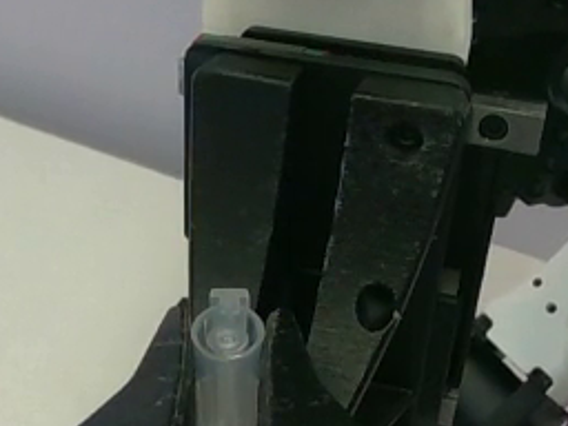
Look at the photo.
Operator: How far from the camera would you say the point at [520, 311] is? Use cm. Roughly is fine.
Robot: I'd estimate 49 cm.
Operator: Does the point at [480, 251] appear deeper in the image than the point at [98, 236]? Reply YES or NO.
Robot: NO
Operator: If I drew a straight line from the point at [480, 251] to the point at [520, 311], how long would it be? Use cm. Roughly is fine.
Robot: Straight line: 30 cm.
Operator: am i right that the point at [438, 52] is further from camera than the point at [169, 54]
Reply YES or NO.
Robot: NO
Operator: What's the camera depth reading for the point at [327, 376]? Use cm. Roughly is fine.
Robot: The depth is 11 cm.
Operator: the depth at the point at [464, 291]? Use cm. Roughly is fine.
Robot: Estimated at 21 cm.
